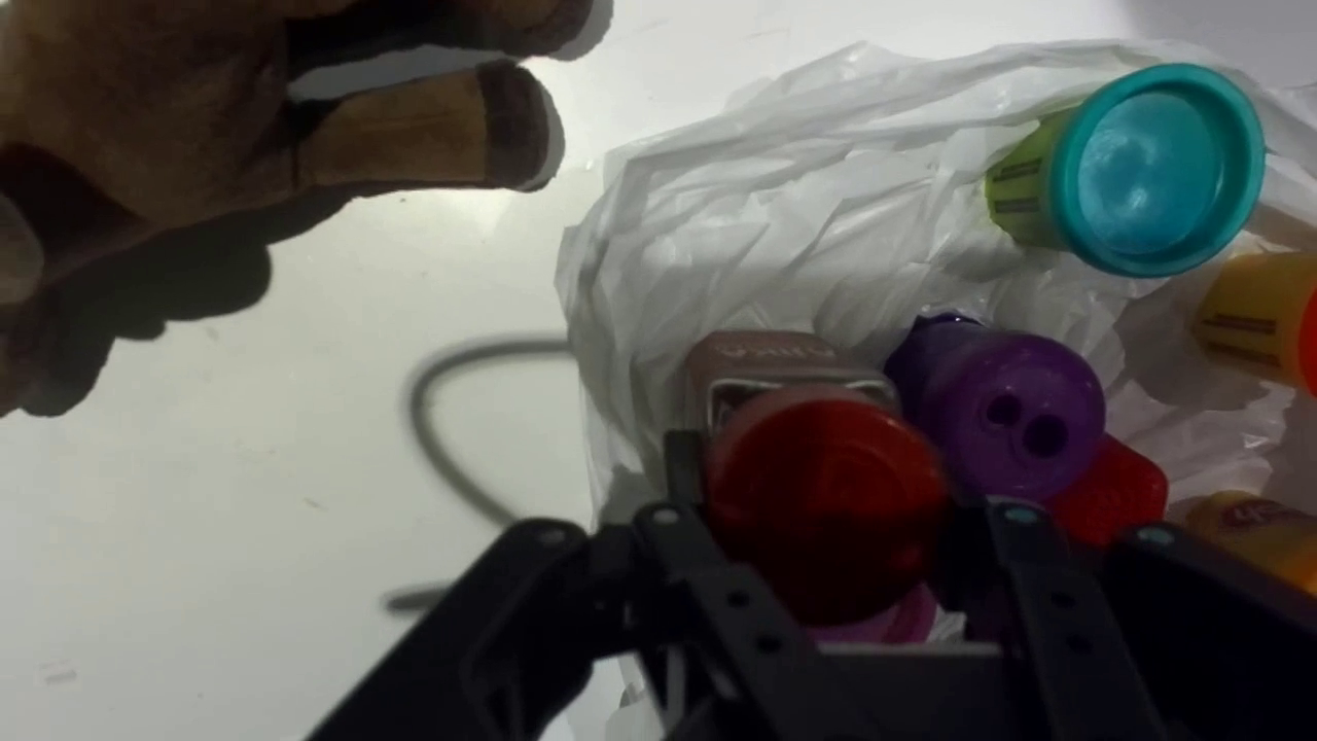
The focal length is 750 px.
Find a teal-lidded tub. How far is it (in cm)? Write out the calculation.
Pixel: (1158, 171)
Endpoints: (1088, 98), (1182, 273)
Apparent size = √((1182 - 1088)² + (273 - 98)²) = 199 px
True size ≈ 5.0 cm
Depth = focal length × true size / apparent size = 750 × 5.0 / 199 = 18.8 cm
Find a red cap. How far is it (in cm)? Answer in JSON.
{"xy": [843, 534], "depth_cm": 13.7}
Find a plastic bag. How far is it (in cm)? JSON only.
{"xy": [660, 278], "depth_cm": 19.5}
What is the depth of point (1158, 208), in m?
0.190
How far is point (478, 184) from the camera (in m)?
0.224
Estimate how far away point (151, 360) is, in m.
0.236
